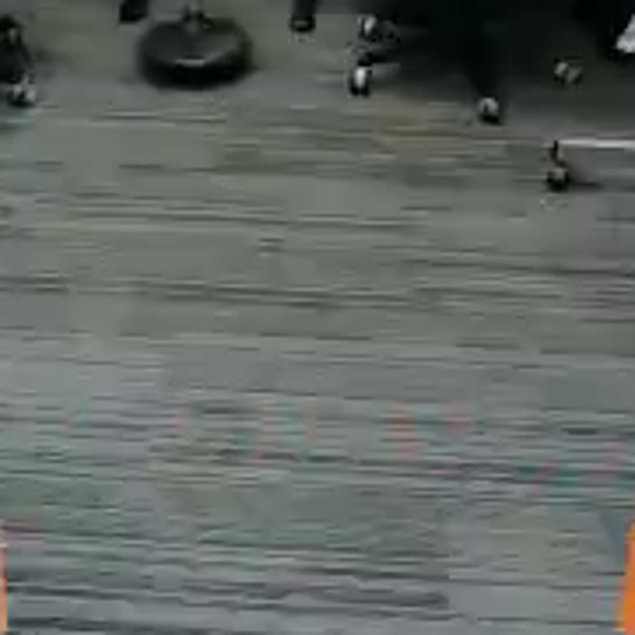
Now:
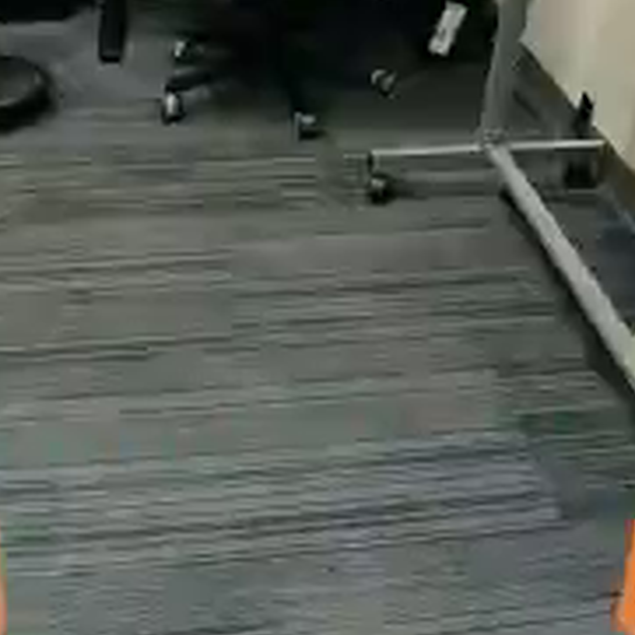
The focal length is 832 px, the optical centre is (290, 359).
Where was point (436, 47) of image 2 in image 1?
[624, 44]
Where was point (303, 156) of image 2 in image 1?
[484, 138]
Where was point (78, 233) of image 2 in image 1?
[271, 188]
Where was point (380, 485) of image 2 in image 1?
[547, 450]
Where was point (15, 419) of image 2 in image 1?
[213, 346]
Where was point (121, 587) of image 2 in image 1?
[305, 503]
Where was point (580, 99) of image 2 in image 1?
out of view
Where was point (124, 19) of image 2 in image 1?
out of view
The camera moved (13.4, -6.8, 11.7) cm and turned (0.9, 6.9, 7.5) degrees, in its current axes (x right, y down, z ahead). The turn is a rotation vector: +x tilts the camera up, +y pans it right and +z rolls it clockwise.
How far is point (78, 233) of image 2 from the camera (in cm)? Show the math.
In image 1: (271, 188)
Lens distortion: small
Corrected for the turn = (271, 188) rotated by (-0.9, -6.9, -7.5) degrees = (149, 210)
Shift in x = 149 − 78 = 71 px
Pixels from centre = 149 − 290 = -141 px
Depth = (focal length × move right − pixels from centre × move ahead) / shift = (832 × 13.4 − (-141) × 11.7) / 71 = (11148.8 − (-1649.7)) / 71 = 12798.5 / 71 = 180.3 cm
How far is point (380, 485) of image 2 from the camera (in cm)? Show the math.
In image 1: (547, 450)
Lens distortion: small
Corrected for the turn = (547, 450) rotated by (-0.9, -6.9, -7.5) degrees = (451, 433)
Shift in x = 451 − 380 = 71 px
Pixels from centre = 451 − 290 = 161 px
Depth = (focal length × move right − pixels from centre × move ahead) / shift = (832 × 13.4 − 161 × 11.7) / 71 = (11148.8 − 1883.7) / 71 = 9265.1 / 71 = 130.5 cm
